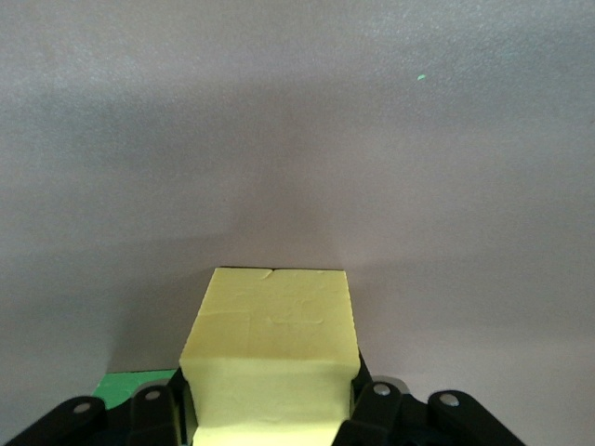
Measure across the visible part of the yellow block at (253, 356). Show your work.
True size: about 5.9 cm
Edges: (181, 356), (358, 356)
Apparent size = 358 - 181 = 177 px
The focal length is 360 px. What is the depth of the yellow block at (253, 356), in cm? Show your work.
Depth = focal length * true size / apparent size = 360 * 5.9 / 177 = 12.0 cm
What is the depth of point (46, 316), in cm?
18.8
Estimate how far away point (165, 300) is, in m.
0.181
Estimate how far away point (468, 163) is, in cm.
15.1
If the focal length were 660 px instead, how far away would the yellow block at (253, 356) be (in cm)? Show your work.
Depth = focal length * true size / apparent size = 660 * 5.9 / 177 = 22.0 cm
